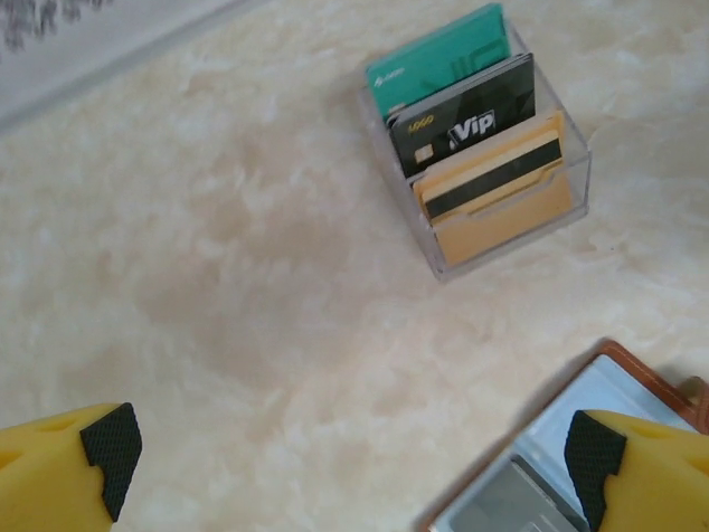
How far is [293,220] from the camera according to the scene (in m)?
0.324

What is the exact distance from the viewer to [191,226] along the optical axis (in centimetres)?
34.1

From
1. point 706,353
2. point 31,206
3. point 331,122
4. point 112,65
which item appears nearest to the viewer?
point 706,353

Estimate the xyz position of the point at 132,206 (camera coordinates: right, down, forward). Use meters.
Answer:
(-0.183, -0.049, 0.359)

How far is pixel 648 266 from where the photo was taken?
26.6cm

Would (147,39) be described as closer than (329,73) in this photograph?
No

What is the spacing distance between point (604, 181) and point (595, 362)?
121 mm

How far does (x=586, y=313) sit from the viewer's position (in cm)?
26.4

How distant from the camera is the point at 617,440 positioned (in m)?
0.078

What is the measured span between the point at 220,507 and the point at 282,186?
22.3 centimetres

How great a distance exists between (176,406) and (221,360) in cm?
4.3

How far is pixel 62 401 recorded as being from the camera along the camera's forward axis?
1.029 ft

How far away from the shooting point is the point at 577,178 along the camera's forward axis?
26.7 centimetres

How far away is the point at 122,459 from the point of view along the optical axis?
3.46 inches

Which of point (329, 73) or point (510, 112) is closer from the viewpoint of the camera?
point (510, 112)

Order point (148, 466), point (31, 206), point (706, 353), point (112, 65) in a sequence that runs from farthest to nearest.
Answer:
point (112, 65) → point (31, 206) → point (148, 466) → point (706, 353)

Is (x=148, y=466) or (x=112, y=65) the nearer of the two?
(x=148, y=466)

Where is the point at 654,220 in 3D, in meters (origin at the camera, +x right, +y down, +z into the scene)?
(0.187, -0.028, 0.274)

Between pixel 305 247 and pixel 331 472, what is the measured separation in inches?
5.85

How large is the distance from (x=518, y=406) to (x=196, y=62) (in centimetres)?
38.7

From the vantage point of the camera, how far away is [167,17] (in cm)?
41.8

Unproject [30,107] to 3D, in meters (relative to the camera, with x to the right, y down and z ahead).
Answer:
(-0.319, -0.156, 0.425)

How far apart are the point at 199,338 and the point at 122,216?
13.2cm
